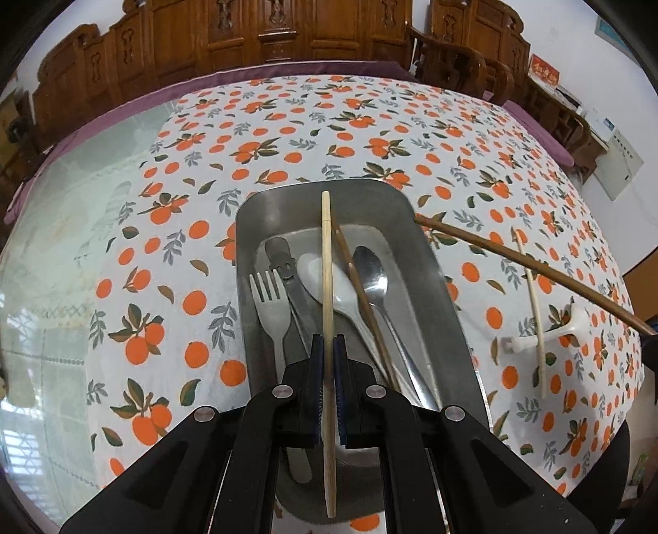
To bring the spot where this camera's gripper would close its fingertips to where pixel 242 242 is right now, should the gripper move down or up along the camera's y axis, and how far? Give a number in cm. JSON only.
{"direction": "up", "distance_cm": 5.9}

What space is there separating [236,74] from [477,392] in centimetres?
111.4

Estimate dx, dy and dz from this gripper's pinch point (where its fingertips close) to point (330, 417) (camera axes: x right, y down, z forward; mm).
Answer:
(1, 38, -12)

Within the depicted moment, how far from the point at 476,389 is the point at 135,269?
290mm

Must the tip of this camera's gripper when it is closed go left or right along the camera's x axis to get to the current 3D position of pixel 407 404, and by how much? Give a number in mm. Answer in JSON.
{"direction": "right", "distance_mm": 26}

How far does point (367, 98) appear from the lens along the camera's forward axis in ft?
1.19

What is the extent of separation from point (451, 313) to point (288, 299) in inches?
4.48

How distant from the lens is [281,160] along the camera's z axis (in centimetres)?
26.2

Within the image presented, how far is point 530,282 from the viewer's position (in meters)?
0.21

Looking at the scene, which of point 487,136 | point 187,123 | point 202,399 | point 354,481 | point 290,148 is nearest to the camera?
point 354,481

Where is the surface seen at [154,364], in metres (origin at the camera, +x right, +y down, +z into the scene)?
(-0.138, 0.067, 0.157)

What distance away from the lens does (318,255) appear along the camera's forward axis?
0.650 ft

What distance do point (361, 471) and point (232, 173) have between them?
305mm

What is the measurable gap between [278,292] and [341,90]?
0.42m

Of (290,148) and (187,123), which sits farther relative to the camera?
(187,123)

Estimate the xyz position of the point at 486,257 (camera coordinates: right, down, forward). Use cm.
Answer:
(16.1, -2.2, 22.1)

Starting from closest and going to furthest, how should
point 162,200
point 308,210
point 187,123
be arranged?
point 308,210 < point 162,200 < point 187,123

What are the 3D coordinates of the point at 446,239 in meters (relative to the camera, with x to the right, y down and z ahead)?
(0.115, -0.039, 0.226)

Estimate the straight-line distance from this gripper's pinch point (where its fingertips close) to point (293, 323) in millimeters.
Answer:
54

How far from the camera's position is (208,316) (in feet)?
0.59

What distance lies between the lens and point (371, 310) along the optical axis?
17.1 centimetres

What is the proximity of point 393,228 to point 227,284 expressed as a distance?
0.14 meters

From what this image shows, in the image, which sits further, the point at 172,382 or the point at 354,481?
the point at 172,382

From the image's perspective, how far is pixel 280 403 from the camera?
7.5 cm

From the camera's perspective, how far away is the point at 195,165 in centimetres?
25.7

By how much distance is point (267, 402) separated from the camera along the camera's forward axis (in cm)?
7.4

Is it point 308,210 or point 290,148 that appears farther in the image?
point 290,148
